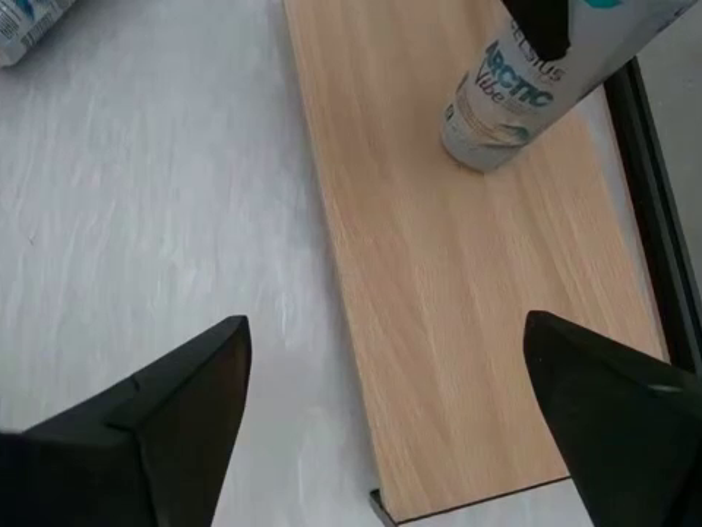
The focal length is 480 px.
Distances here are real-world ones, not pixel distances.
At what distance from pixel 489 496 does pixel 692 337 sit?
0.21 metres

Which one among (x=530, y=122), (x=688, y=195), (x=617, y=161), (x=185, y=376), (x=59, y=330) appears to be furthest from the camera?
(x=688, y=195)

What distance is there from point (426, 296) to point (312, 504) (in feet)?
0.49

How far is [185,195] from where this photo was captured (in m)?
0.33

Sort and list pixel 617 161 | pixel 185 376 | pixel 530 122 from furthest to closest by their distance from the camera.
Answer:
1. pixel 617 161
2. pixel 530 122
3. pixel 185 376

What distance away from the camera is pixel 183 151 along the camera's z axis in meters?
0.34

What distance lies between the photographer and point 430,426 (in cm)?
27.9

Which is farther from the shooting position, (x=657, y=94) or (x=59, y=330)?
(x=657, y=94)

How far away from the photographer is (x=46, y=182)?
322 mm

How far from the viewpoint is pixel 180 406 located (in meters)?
0.07

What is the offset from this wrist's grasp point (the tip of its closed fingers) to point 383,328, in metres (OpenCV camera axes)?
(0.011, 0.020, 0.179)

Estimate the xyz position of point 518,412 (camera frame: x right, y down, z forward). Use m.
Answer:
(0.101, 0.089, 0.288)

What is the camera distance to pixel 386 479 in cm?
26.9

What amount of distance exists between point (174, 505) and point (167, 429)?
0.01 meters

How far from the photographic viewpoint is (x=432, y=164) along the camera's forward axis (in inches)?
12.53

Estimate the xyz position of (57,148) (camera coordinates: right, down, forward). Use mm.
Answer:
(-205, -80, 328)

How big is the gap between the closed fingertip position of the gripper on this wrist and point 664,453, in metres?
0.06

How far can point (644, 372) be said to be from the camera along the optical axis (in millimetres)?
79

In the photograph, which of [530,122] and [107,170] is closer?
[530,122]

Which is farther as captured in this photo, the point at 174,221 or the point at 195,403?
the point at 174,221

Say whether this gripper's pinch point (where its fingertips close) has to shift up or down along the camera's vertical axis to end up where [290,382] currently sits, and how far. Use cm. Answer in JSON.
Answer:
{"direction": "down", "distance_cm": 6.0}

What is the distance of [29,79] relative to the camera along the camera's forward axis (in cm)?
33.6

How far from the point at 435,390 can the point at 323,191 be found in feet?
0.46

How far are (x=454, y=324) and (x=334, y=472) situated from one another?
12.3 centimetres

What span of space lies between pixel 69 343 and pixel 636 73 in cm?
47.9

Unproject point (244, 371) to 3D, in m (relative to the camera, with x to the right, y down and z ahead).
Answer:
(-0.022, 0.022, 0.099)

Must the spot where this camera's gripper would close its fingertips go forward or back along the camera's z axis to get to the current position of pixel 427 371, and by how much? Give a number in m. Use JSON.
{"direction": "forward", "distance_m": 0.177}
